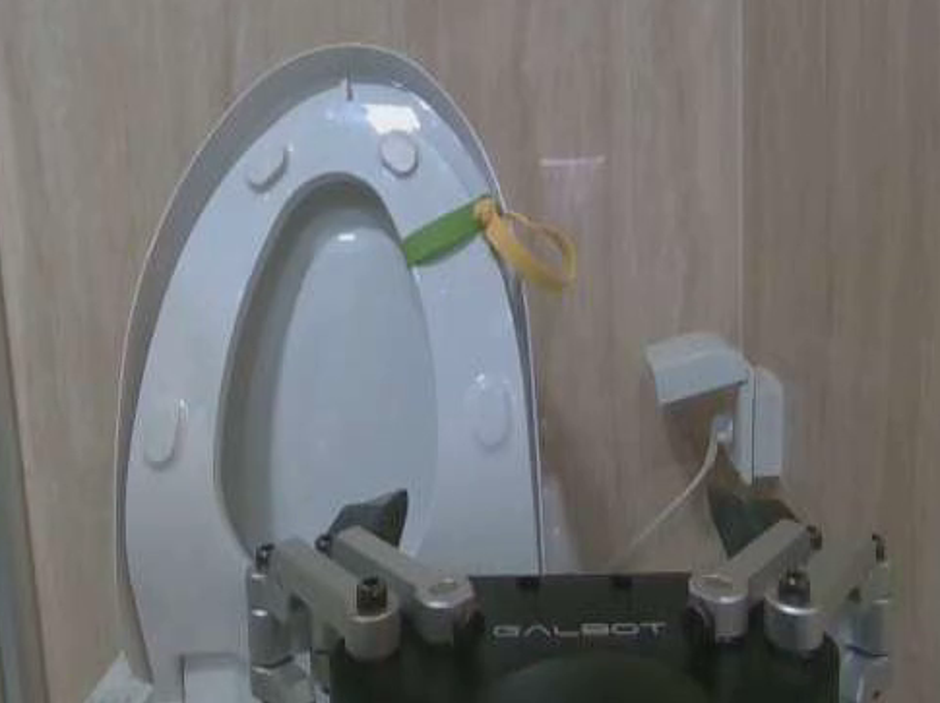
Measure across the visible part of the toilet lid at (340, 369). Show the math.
Real span ≈ 36.5 cm
Edges: (123, 377), (530, 362)
Span in pixels = √((530 - 123)² + (377 - 362)²) = 407 px
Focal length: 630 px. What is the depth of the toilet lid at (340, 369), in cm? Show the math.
Distance from the camera = focal length · real span / span in pixels = 630 · 36.5 / 407 = 56.5 cm
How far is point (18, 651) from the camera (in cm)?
90.6
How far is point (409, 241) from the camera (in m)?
0.57
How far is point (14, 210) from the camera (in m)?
0.88
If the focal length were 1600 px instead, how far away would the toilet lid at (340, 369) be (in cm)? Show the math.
Distance from the camera = focal length · real span / span in pixels = 1600 · 36.5 / 407 = 143.5 cm
